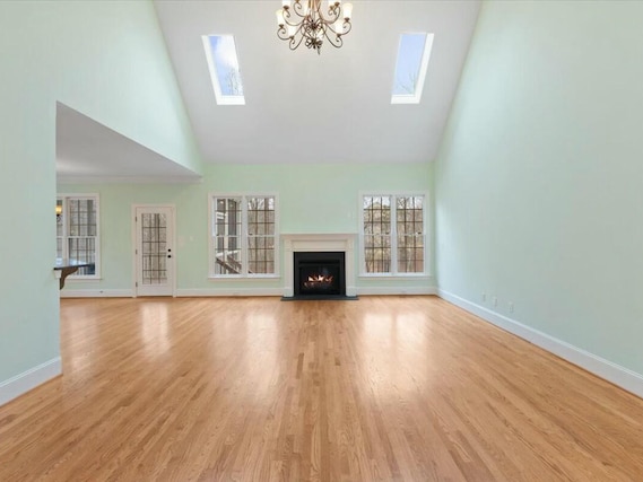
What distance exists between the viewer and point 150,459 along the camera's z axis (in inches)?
79.1

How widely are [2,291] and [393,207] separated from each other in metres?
6.72

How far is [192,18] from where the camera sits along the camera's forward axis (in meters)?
5.63

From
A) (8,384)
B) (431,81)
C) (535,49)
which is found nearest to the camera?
(8,384)

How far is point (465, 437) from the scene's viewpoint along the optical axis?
88.1 inches

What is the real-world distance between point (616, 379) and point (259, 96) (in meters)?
6.22

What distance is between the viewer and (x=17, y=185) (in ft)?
9.55

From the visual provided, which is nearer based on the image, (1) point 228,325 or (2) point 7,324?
(2) point 7,324

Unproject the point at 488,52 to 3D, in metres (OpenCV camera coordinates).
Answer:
(2.37, -2.68, 5.35)

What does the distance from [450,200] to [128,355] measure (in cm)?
574

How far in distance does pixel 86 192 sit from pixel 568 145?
8467 mm

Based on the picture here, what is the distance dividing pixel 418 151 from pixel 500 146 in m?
2.88

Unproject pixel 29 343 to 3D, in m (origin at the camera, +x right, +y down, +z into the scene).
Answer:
(-2.37, 0.84, 3.01)

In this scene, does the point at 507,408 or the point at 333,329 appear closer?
the point at 507,408

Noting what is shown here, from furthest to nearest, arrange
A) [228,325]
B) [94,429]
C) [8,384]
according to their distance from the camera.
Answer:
[228,325] > [8,384] > [94,429]

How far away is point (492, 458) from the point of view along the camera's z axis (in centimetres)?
202

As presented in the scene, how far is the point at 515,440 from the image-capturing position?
220 cm

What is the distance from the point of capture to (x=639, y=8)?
2846 mm

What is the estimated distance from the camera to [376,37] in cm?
587

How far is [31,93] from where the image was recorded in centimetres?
302

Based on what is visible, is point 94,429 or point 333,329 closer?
point 94,429

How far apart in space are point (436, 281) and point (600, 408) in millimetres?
5287

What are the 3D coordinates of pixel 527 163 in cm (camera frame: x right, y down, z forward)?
(237, -90, 436)
